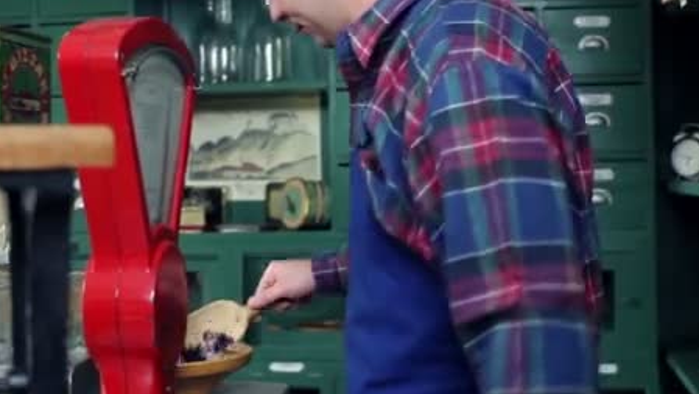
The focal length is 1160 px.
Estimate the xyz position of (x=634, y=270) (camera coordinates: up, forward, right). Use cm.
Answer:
(-21, 339, 83)

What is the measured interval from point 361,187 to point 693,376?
1.82m

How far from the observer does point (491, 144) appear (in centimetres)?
105

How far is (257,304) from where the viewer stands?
5.34ft

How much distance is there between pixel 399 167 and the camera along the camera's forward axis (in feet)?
3.80

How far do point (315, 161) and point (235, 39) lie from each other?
0.48 m

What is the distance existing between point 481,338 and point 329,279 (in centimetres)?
60

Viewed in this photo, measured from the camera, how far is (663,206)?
3.44 metres

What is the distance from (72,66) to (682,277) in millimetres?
2540

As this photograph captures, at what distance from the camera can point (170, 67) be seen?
1.56m

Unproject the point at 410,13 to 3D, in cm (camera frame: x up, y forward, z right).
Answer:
(20, 125, 7)

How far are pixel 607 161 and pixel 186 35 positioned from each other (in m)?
1.51

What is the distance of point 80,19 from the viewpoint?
12.0ft

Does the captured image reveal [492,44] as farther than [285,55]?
No

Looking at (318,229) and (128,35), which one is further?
(318,229)

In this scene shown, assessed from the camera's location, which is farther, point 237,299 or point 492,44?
point 237,299

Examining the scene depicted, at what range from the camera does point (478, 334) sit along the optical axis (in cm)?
106

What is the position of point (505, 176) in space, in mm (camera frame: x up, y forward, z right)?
(18, 1045, 140)

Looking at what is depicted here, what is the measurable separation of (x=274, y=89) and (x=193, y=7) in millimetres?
596

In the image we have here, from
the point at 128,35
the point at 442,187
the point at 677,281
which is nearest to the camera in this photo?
the point at 442,187

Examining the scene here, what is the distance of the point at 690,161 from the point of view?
3.15 meters

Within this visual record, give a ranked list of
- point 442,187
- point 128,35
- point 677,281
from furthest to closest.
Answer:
point 677,281
point 128,35
point 442,187

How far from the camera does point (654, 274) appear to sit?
3.39 m
